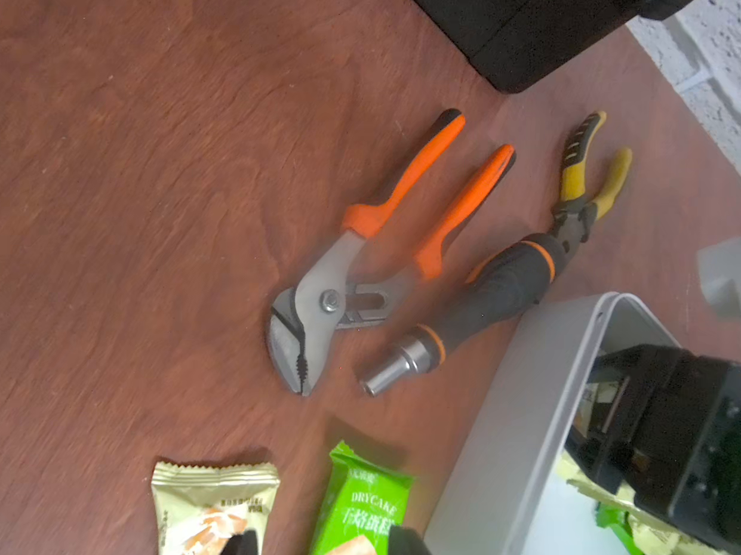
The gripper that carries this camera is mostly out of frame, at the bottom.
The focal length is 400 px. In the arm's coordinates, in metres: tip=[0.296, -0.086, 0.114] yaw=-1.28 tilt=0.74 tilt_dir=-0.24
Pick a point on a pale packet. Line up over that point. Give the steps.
Pale packet: at (197, 518)
Going straight down, the gripper lands at: (240, 464)
Offset right in the picture ≈ -0.019 m
Offset up in the picture ≈ -0.017 m
Picture right, in the arm's axes = (cos(yaw), sin(yaw)) = (cos(-1.28), sin(-1.28)) = (0.287, -0.958)
Picture up, in the arm's axes = (-sin(yaw), cos(yaw)) = (0.958, 0.287)
Move = offset right * picture right + offset up * picture up = -0.019 * (0.287, -0.958) + (-0.017) * (0.958, 0.287) = (-0.022, 0.013) m
New position = tip + move = (0.296, -0.086) + (-0.022, 0.013) = (0.274, -0.073) m
Length of the move = sqrt((-0.022)^2 + 0.013^2) = 0.026 m
Lined up before the move (within 0.02 m)? 0.026 >= 0.02, so no
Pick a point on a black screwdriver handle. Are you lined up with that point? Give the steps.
Black screwdriver handle: at (495, 296)
Going straight down, the gripper lands at: (240, 464)
Offset right in the picture ≈ 0.136 m
Offset up in the picture ≈ 0.078 m
Picture right, in the arm's axes = (cos(yaw), sin(yaw)) = (cos(-1.28), sin(-1.28)) = (0.287, -0.958)
Picture up, in the arm's axes = (-sin(yaw), cos(yaw)) = (0.958, 0.287)
Move = offset right * picture right + offset up * picture up = 0.136 * (0.287, -0.958) + 0.078 * (0.958, 0.287) = (0.114, -0.108) m
New position = tip + move = (0.296, -0.086) + (0.114, -0.108) = (0.410, -0.194) m
Length of the move = sqrt(0.114^2 + (-0.108)^2) = 0.157 m
Lined up (within 0.02 m)? 0.157 >= 0.02, so no
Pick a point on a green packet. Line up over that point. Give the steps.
Green packet: at (346, 537)
Going straight down, the gripper lands at: (240, 464)
Offset right in the picture ≈ 0.048 m
Offset up in the picture ≈ -0.033 m
Picture right, in the arm's axes = (cos(yaw), sin(yaw)) = (cos(-1.28), sin(-1.28)) = (0.287, -0.958)
Picture up, in the arm's axes = (-sin(yaw), cos(yaw)) = (0.958, 0.287)
Move = offset right * picture right + offset up * picture up = 0.048 * (0.287, -0.958) + (-0.033) * (0.958, 0.287) = (-0.018, -0.055) m
New position = tip + move = (0.296, -0.086) + (-0.018, -0.055) = (0.278, -0.141) m
Length of the move = sqrt((-0.018)^2 + (-0.055)^2) = 0.058 m
Lined up before the move (within 0.02 m)? 0.058 >= 0.02, so no
